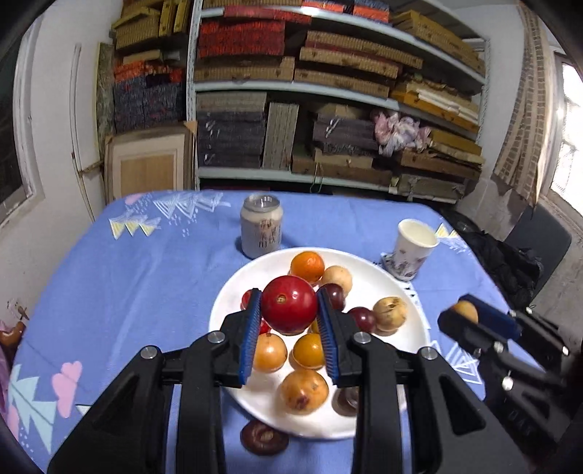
Estimate how far from the lens the surface at column 398, row 315 is. Answer in centimeters.
Answer: 23 cm
please estimate depth for the surface at column 126, row 290
Answer in centimeters.
Answer: 27 cm
Is the surface at column 437, row 160 farther from the camera than the surface at column 202, row 357?
Answer: yes
Please tell me whether the surface at column 223, row 217 or the surface at column 414, row 288 is farther from the camera.
Answer: the surface at column 223, row 217
Let me check the distance from the surface at column 126, row 290 to the surface at column 398, row 315. Answer in centimeters.
Answer: 37 cm
How far is the surface at column 414, row 162 from where the picture was taken (centimeters)?
Answer: 108 cm
